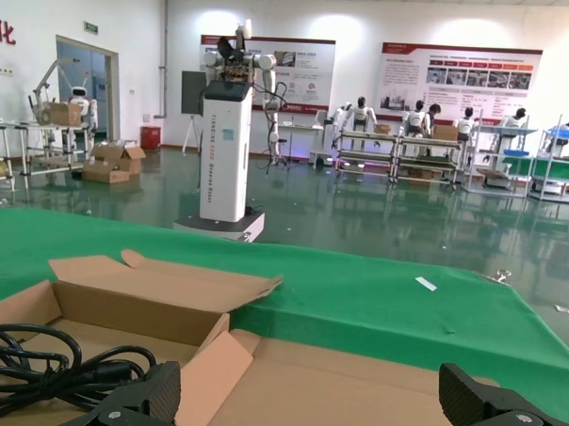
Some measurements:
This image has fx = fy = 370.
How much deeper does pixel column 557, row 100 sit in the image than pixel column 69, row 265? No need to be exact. ~17 feet
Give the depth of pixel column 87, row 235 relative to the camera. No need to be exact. ~3 feet
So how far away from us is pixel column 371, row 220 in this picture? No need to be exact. ~13 feet
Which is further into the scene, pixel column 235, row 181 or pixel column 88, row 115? pixel column 88, row 115
